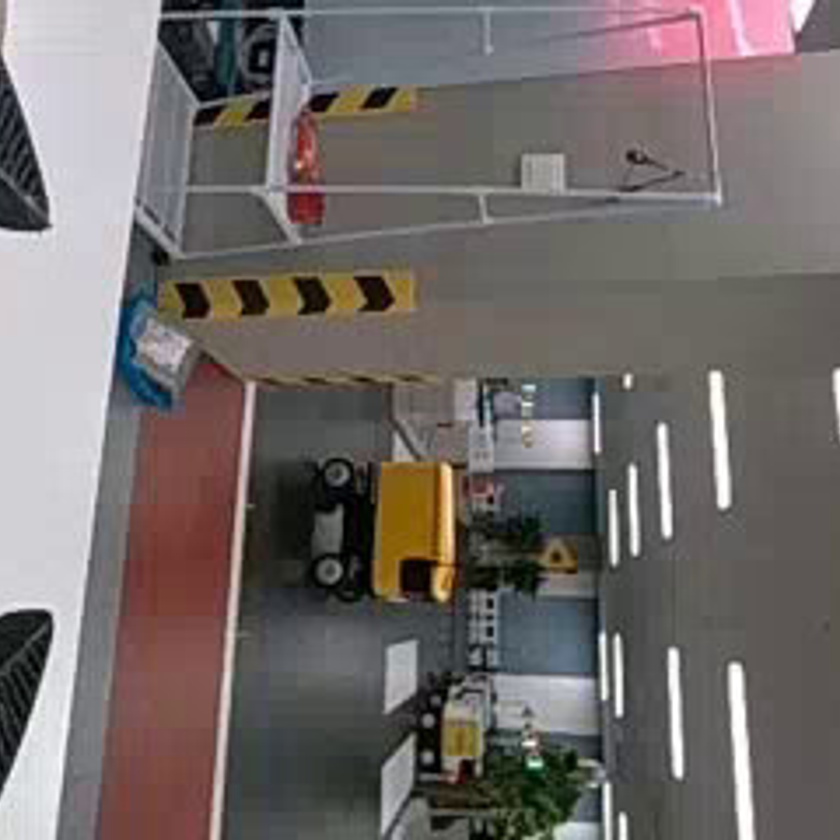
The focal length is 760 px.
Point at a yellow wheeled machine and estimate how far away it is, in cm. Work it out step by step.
Pixel: (383, 502)
Edges: (385, 463), (385, 596)
Size in the image = 596 - 463 = 133 px
Physical size: about 71.7 cm
Distance = focal length * physical size / size in the image = 760 * 71.7 / 133 = 409.7 cm
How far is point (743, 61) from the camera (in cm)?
213.8
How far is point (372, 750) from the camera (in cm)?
580.3
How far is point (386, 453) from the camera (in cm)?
655.6
